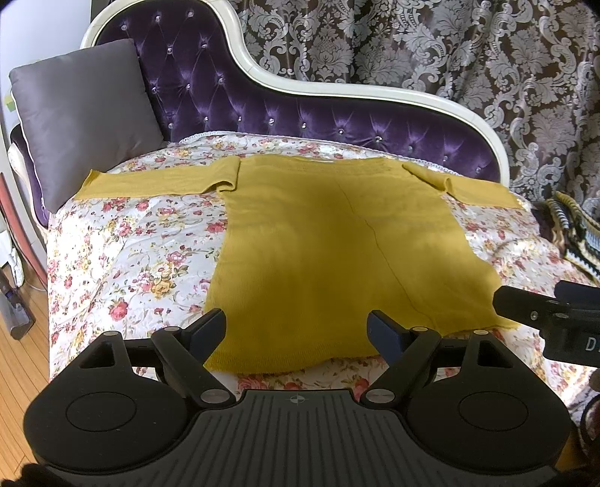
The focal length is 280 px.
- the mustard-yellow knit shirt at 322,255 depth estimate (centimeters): 33
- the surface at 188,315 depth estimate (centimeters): 25
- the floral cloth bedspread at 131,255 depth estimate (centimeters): 31
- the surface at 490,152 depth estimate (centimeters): 57
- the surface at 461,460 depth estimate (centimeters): 4
